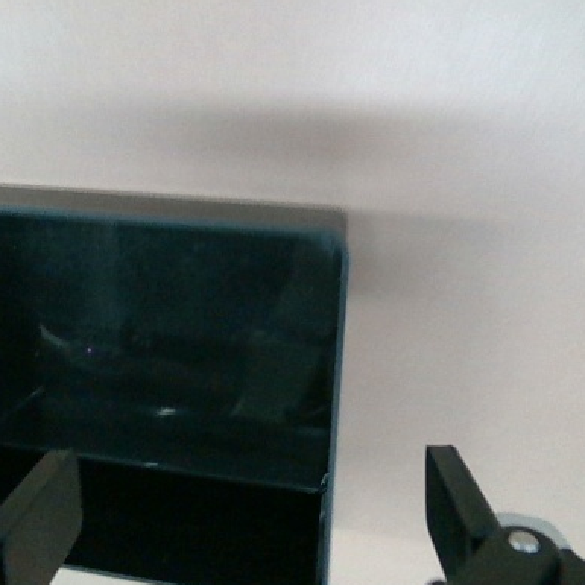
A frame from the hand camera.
what's the forward distance to the box seen at x=105, y=377 from the fingertips along the gripper's pointing direction roughly 11.7 inches
Is the box seen at x=105, y=377 positioned to the left or right of the gripper in this frame? left
